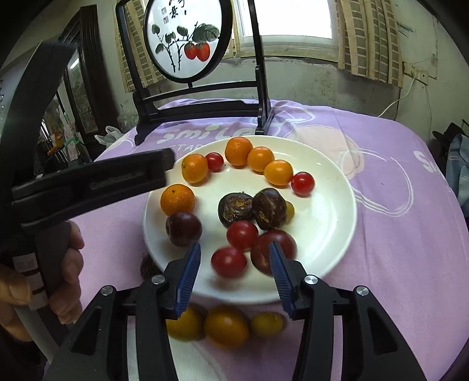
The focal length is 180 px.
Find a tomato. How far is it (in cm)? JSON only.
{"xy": [229, 261], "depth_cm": 14.7}
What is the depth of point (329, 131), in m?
0.307
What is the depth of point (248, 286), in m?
0.149
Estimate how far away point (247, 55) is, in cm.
72.5
